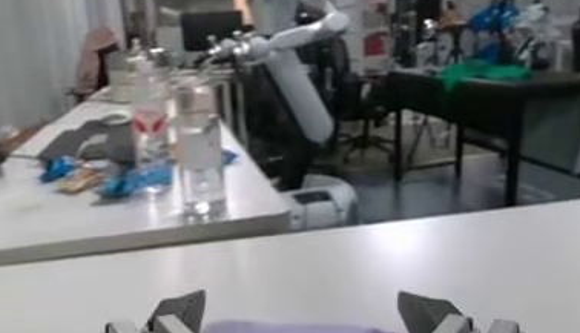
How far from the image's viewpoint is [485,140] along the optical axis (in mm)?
3212

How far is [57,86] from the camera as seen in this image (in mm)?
4571

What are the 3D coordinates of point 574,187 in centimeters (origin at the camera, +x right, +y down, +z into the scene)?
(174.2, 13.5, 315.3)

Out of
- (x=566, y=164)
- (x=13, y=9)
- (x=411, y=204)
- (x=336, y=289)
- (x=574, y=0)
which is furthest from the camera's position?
(x=574, y=0)

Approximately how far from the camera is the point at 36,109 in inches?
152.92

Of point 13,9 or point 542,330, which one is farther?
point 13,9

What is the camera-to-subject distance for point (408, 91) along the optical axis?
3047 millimetres

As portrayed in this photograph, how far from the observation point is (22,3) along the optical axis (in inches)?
148.96

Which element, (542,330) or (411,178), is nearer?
(542,330)

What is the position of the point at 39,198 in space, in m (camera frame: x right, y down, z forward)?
(-0.452, 0.058, 0.888)

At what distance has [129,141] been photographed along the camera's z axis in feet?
4.36

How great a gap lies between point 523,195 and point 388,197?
0.78 m

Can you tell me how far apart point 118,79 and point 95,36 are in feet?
9.55

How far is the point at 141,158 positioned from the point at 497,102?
75.75 inches

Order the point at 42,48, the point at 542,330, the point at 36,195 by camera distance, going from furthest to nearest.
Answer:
1. the point at 42,48
2. the point at 36,195
3. the point at 542,330

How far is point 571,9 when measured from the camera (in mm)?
6668

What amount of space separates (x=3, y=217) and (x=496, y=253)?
73.2cm

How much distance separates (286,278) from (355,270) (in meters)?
0.08

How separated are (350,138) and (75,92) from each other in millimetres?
2641

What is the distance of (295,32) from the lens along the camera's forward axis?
2.08 metres

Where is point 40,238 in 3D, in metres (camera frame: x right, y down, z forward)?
(-0.354, 0.102, 0.698)

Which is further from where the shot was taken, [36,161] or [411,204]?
[411,204]

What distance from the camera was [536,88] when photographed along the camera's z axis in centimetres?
226.6
